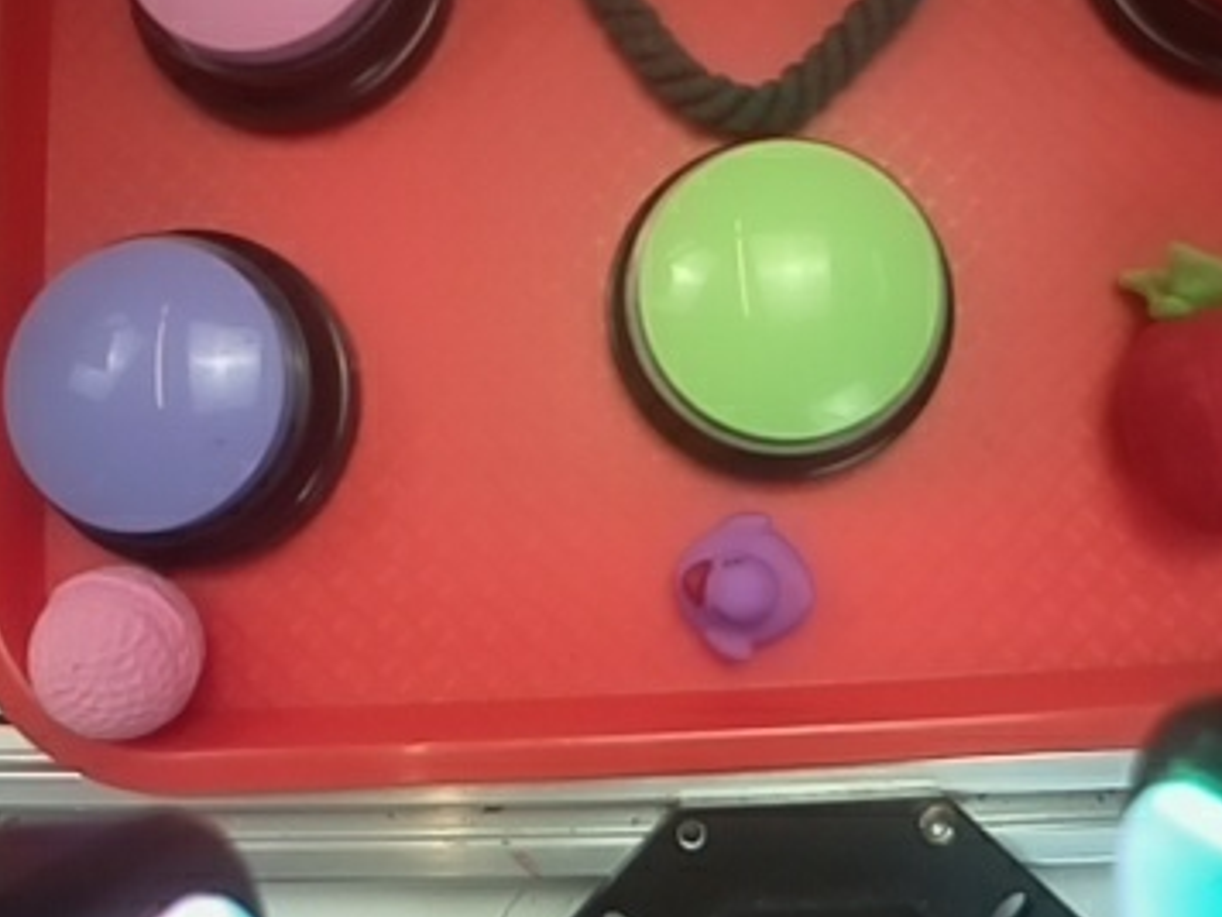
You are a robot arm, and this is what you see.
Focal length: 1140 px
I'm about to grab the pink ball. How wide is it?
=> 4.2 cm
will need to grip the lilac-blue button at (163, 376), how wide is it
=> 8.2 cm
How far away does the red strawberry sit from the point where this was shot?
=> 27.5 cm
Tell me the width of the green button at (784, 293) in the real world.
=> 7.6 cm
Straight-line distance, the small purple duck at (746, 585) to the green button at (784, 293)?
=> 7.3 cm
